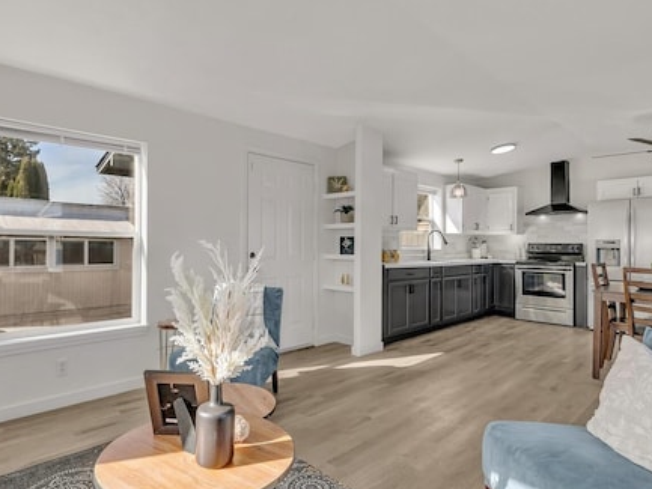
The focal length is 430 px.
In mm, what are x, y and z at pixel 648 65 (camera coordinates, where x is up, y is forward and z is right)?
(1242, 3185, 2229)

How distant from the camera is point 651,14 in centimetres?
251

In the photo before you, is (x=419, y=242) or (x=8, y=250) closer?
(x=8, y=250)

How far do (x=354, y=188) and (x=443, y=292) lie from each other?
2205 millimetres

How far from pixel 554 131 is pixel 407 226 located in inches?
78.0

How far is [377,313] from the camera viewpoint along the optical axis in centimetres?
482

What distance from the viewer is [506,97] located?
3.83 meters

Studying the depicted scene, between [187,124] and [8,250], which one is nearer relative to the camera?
[8,250]

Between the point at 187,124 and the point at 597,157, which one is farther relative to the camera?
the point at 597,157

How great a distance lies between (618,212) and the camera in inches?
244

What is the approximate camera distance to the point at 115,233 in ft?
11.1

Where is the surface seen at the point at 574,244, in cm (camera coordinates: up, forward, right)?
(-1, 678, 374)

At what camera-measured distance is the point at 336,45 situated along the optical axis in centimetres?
280

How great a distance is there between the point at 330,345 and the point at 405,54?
3.24m

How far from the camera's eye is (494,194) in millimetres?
7470

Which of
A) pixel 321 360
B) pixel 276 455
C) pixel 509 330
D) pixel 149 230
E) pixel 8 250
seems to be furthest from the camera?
pixel 509 330

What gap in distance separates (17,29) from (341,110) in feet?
8.46

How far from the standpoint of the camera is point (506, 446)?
170 centimetres

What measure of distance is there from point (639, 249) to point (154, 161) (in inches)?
243

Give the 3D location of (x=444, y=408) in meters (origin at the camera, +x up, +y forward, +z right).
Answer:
(-1.21, 3.20, 0.87)

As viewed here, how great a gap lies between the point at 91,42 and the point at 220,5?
3.02 ft

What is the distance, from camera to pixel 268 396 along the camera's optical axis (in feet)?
6.79

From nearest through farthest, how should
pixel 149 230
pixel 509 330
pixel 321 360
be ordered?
pixel 149 230 → pixel 321 360 → pixel 509 330
